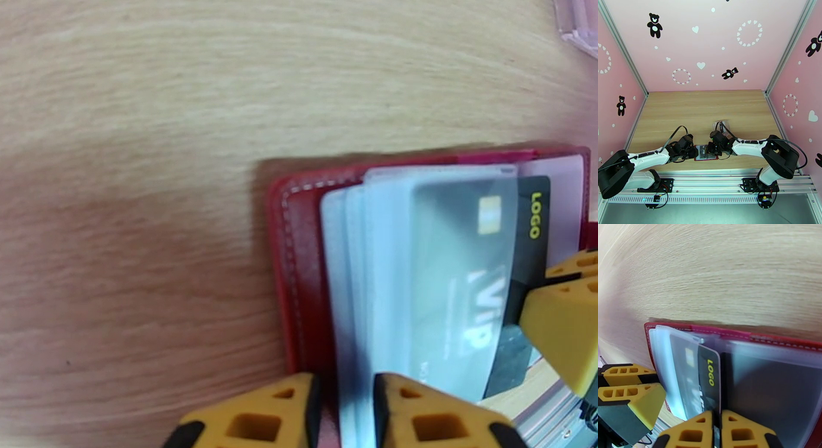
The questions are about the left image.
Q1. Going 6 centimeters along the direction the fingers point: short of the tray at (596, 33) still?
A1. Yes.

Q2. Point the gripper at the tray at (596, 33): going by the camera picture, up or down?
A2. up

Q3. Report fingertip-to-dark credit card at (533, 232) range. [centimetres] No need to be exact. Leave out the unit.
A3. 8

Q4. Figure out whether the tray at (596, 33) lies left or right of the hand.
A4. right

